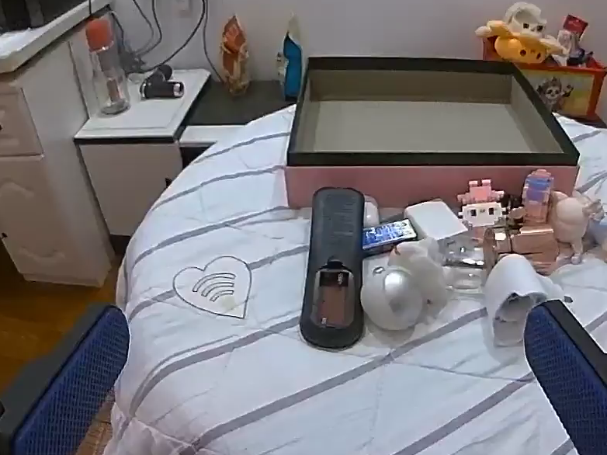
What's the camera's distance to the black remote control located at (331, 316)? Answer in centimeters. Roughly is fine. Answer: 33 cm.
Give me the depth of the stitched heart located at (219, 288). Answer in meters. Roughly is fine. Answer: 0.37 m.
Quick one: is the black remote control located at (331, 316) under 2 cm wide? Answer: No.
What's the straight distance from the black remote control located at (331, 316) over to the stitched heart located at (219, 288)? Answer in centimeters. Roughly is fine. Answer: 10 cm.
